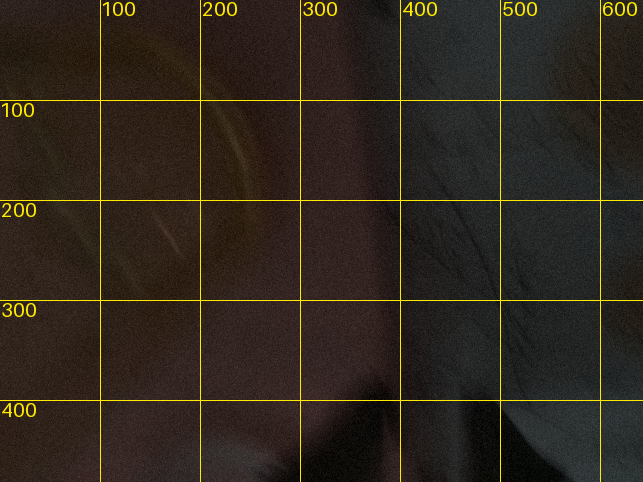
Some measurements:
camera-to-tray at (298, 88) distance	0.133 meters
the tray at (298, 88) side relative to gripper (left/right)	left
